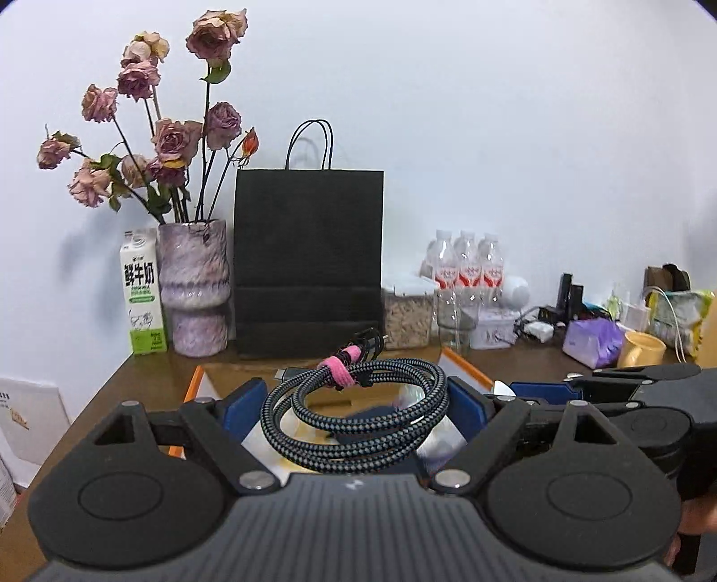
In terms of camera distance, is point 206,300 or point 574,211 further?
point 574,211

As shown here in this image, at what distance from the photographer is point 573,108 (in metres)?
0.686

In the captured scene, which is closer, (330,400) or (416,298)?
(330,400)

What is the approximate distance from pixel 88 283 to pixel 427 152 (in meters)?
0.815

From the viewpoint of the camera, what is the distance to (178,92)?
527mm

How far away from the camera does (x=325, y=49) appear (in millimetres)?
563

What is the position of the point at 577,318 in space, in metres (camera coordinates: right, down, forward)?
(0.606, 0.051, 0.771)

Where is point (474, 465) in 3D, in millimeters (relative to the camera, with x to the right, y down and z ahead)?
(26, 37, 64)

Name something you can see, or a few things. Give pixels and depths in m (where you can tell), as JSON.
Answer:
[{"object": "black paper bag", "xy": [309, 264], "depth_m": 0.567}, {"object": "pink strap", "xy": [336, 369]}, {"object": "grain container", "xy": [406, 318], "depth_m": 0.625}, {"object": "coiled grey-black braided cable", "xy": [359, 452]}, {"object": "yellow cup", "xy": [641, 349], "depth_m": 0.433}, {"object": "orange-rimmed box", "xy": [466, 365], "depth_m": 0.408}]

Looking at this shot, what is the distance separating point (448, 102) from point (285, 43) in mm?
382

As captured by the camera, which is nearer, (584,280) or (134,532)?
(134,532)

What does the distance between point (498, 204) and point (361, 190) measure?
37.5 cm

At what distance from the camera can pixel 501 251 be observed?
2.469ft

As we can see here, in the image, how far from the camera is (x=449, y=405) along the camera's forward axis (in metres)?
0.134

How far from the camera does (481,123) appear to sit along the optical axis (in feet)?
2.178

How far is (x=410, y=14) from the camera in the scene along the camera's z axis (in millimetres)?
562

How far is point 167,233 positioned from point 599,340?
0.814m

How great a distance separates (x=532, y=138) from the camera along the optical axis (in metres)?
0.692
